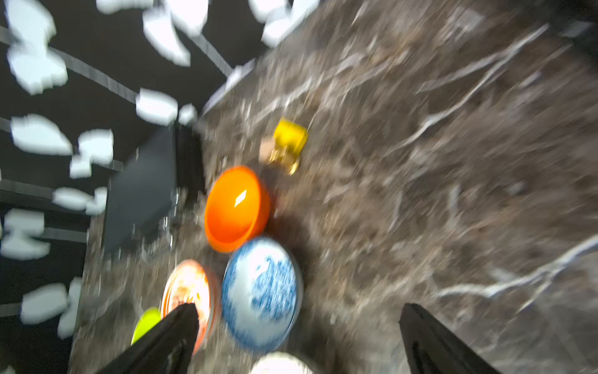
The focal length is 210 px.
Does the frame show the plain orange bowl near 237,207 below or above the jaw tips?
Above
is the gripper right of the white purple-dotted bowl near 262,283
Yes
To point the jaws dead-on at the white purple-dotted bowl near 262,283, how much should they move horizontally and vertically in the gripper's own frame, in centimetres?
4.9 left, then 15.3 down
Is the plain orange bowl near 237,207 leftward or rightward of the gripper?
left
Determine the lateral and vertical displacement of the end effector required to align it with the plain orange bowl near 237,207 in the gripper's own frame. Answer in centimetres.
9.8 left, then 8.6 down
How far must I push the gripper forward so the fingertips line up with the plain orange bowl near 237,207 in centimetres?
23.4
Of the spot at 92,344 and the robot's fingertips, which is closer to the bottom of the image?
The spot at 92,344
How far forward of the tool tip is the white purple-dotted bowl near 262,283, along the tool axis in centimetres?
14.9
